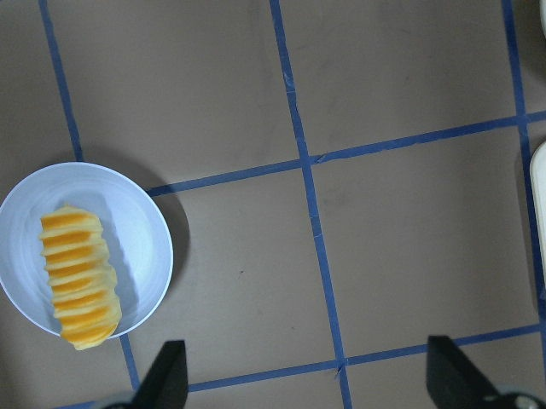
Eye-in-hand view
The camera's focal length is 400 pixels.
How far is the plate seen at [135, 233] in front of your fingers, counting only the gripper's forward direction?
about 29.1 centimeters

how far left or right do the fingers have to go to be in line with the plate seen at [135, 233]
left 17.1 centimeters

